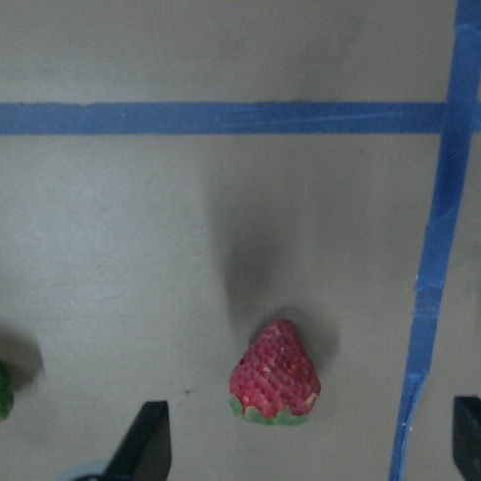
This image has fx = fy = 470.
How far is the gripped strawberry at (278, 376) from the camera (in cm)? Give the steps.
Physical size ≈ 3.2 cm
Edge pixels: (257, 420), (299, 336)
Size in the image = √((299 - 257)² + (420 - 336)²) = 94 px
Depth = focal length · physical size / size in the image = 470 · 3.2 / 94 = 16.0 cm
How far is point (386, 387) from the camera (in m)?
0.188
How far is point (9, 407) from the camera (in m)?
0.170
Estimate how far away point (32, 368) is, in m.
0.181
